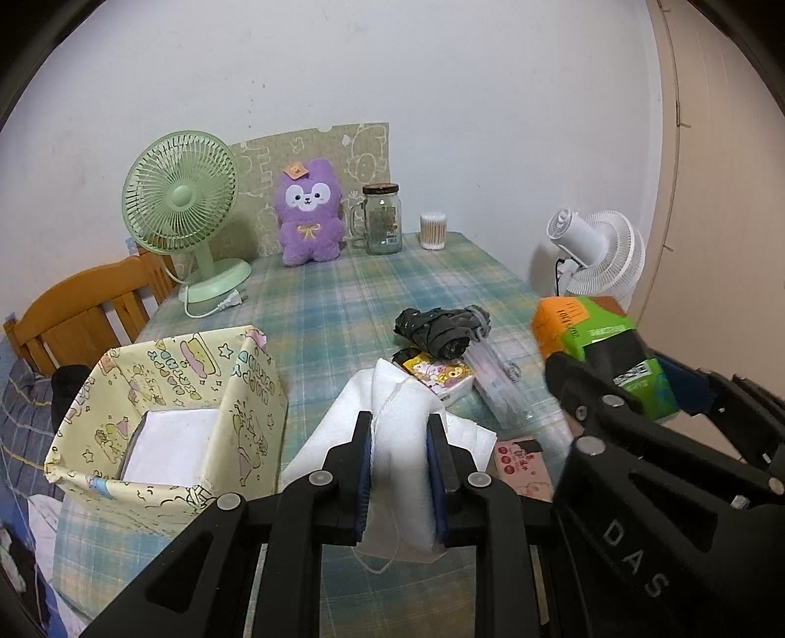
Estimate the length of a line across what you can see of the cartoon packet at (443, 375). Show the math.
Real size ≈ 6.1 cm
Opposite edges: (419, 354), (466, 394)
Size in the image = √((466 − 419)² + (394 − 354)²) = 62 px
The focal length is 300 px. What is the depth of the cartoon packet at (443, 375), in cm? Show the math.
Distance from the camera = focal length × real size ÷ size in the image = 300 × 6.1 ÷ 62 = 29.5 cm
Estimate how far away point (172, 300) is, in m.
0.51
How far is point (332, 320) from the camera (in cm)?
40.9
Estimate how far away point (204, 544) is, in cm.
4.7
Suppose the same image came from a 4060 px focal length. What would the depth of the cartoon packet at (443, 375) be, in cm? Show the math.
Distance from the camera = focal length × real size ÷ size in the image = 4060 × 6.1 ÷ 62 = 399.5 cm
